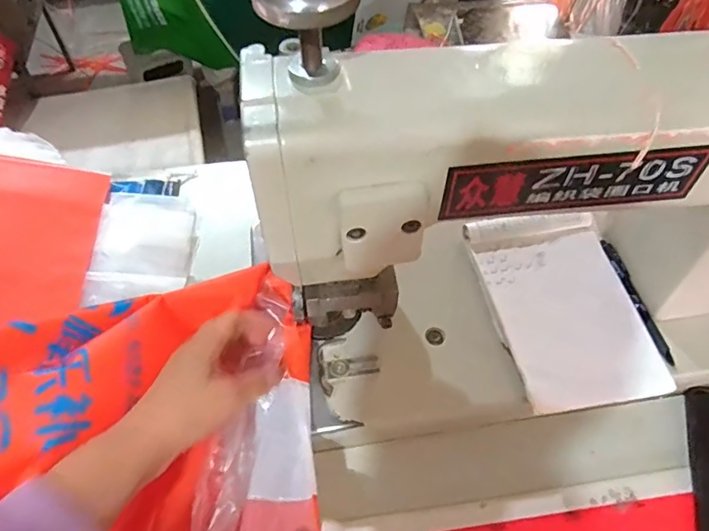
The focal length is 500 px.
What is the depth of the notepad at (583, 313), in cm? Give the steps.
Edges: (521, 215), (607, 403)
Physical span: about 19.2 cm
Span in the image = sqrt((607 - 521)^2 + (403 - 215)^2) = 207 px
Distance from the camera = focal length * physical span / span in the image = 500 * 19.2 / 207 = 46.4 cm
